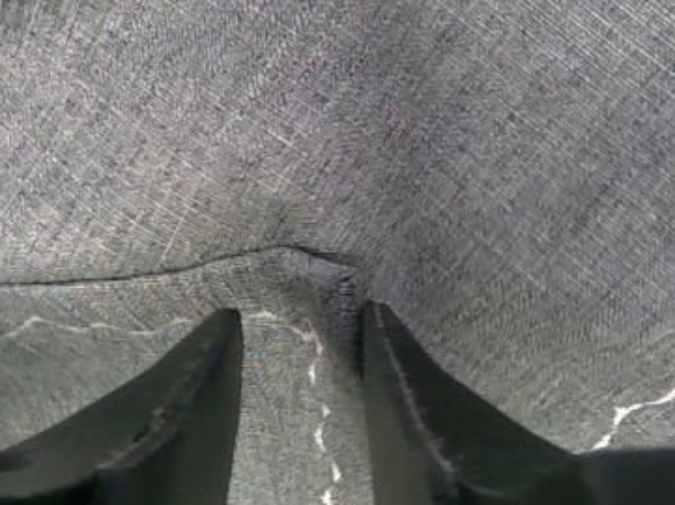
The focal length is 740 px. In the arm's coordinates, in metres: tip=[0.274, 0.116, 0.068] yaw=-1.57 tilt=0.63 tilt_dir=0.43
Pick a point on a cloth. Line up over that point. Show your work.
Cloth: pixel (537, 62)
Where the gripper would land: (333, 286)
Gap right in the image ≈ 0.041 m
Gap up in the image ≈ 0.049 m
Image right, in the arm's axes = (cos(yaw), sin(yaw)) = (cos(-1.57), sin(-1.57)) = (0.001, -1.000)
Image up, in the arm's axes = (-sin(yaw), cos(yaw)) = (1.000, 0.001)
Move = gap right × image right + gap up × image up = 0.041 × (0.001, -1.000) + 0.049 × (1.000, 0.001) = (0.049, -0.041) m
New position = tip + move = (0.274, 0.116) + (0.049, -0.041) = (0.323, 0.075) m
Distance to move = √(0.049² + (-0.041)²) = 0.064 m
Already lined up (within 0.02 m)? 0.064 ≥ 0.02, so no
